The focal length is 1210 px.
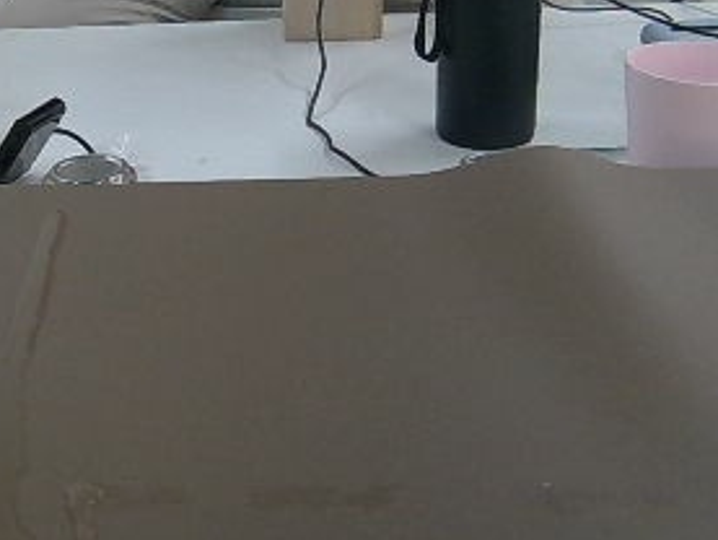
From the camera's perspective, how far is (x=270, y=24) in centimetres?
118.1

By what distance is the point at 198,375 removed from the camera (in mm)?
401

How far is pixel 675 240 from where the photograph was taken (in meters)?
0.498

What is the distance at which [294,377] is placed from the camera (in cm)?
40.0

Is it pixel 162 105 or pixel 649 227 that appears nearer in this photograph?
pixel 649 227

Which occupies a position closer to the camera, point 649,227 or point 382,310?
point 382,310

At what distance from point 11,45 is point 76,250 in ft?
2.341

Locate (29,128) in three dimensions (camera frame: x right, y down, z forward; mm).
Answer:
(-214, -91, 765)

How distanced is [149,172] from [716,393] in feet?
1.692

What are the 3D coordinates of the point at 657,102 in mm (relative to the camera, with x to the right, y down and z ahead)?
(149, -85, 630)

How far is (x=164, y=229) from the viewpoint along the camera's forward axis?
19.82 inches

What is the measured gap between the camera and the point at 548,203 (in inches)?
20.50

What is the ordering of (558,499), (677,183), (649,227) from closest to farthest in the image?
1. (558,499)
2. (649,227)
3. (677,183)

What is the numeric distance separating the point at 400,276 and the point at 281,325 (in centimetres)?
5.8

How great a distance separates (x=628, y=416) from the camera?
0.385 m

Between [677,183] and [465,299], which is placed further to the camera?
[677,183]

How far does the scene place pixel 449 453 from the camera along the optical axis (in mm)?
366

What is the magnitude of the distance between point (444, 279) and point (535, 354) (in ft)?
0.201

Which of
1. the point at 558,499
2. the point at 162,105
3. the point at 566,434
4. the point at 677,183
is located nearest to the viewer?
the point at 558,499

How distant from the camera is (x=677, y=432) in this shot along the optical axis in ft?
1.242

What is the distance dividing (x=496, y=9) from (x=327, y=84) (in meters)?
0.216

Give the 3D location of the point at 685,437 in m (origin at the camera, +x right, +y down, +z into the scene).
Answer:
(0.094, 0.048, 0.376)

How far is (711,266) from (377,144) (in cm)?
43.4
